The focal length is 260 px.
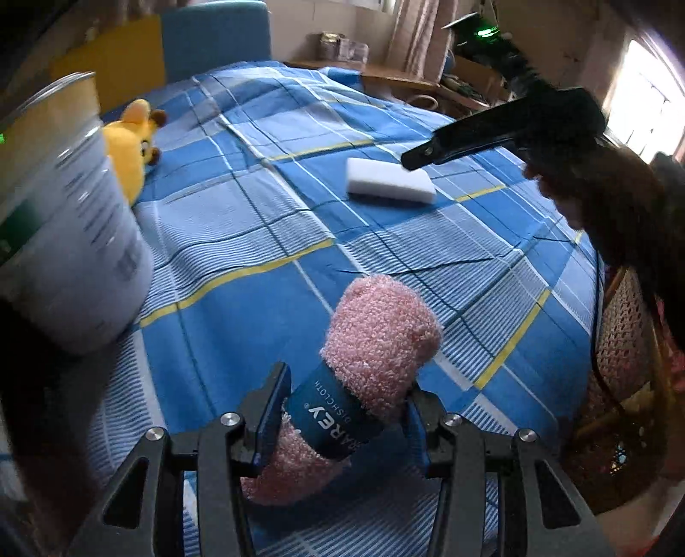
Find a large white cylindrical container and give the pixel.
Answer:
(64, 223)

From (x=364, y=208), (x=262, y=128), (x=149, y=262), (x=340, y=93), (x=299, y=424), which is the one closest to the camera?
(x=299, y=424)

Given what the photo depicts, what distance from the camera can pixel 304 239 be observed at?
210 millimetres

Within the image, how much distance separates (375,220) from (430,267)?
0.068 metres

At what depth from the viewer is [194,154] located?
0.275 m

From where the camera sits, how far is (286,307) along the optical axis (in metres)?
0.170

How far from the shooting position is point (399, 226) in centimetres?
23.6

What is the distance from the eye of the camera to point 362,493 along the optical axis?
0.108 metres

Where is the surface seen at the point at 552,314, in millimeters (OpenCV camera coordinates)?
(212, 15, 197)

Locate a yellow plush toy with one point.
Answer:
[133, 150]

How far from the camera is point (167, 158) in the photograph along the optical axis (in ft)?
0.873

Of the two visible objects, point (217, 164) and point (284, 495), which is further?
point (217, 164)

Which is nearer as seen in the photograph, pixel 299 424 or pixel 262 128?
pixel 299 424

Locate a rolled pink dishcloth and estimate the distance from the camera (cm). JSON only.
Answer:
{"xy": [381, 339], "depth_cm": 9.9}

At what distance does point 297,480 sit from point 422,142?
47.1 cm

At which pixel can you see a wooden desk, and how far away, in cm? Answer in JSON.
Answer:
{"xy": [385, 76], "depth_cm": 69.2}

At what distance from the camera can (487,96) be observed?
1190 mm

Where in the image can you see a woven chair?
(624,333)

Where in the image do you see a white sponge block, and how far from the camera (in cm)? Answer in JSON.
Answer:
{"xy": [390, 182], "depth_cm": 25.0}

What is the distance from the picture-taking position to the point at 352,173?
250 millimetres

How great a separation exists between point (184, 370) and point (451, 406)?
0.538 ft

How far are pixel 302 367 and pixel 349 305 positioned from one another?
0.057m

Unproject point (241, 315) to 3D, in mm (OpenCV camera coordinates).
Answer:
(-64, 11, 162)
